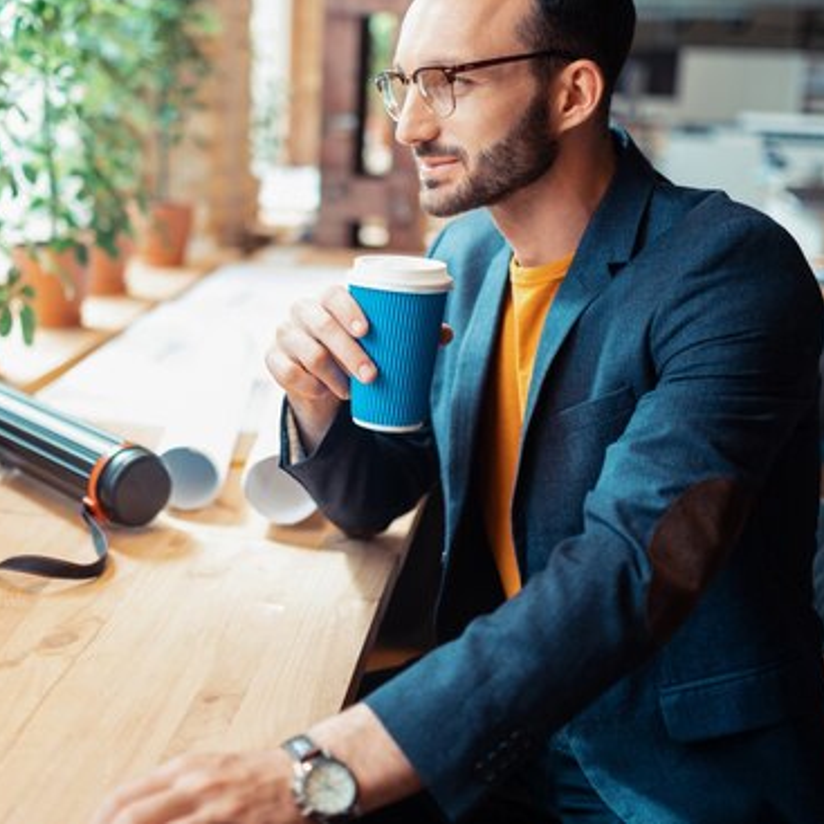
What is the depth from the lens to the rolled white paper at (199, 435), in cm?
174.5
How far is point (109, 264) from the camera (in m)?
3.20
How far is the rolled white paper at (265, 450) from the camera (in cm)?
164.8
